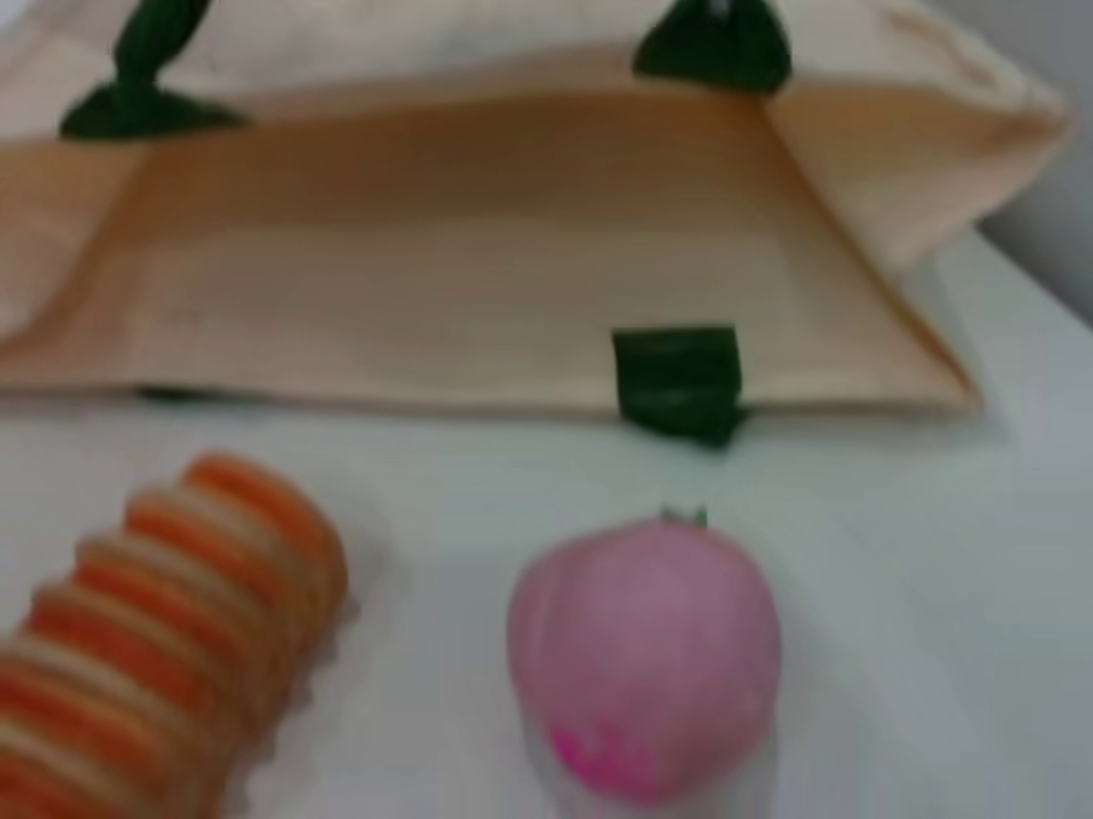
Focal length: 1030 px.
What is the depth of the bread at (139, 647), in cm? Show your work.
Actual size: about 5.8 cm
Endpoints: (42, 587), (269, 727)
Size in pixels = sqrt((269 - 42)^2 + (727 - 587)^2) = 267 px
Distance from the camera = focal length * actual size / size in pixels = 1030 * 5.8 / 267 = 22.4 cm
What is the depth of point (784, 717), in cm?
24.8
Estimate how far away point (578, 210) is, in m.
0.363
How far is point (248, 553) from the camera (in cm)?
23.1
